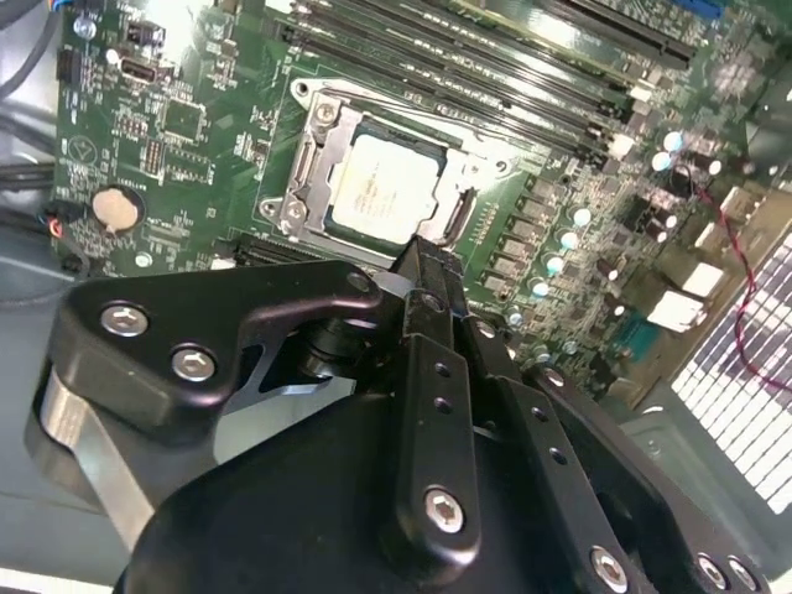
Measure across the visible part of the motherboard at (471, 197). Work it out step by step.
Actual span ≈ 32.9 cm
Endpoints: (53, 197), (761, 197)
Span in the image = 761 − 53 = 708 px
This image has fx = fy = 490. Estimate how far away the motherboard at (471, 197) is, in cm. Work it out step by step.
Depth = focal length × actual span ÷ span in the image = 490 × 32.9 ÷ 708 = 22.8 cm
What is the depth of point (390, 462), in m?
0.072
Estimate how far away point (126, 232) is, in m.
0.235
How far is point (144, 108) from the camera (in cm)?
21.1
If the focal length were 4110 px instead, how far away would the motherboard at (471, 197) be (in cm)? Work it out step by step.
Depth = focal length × actual span ÷ span in the image = 4110 × 32.9 ÷ 708 = 191.0 cm
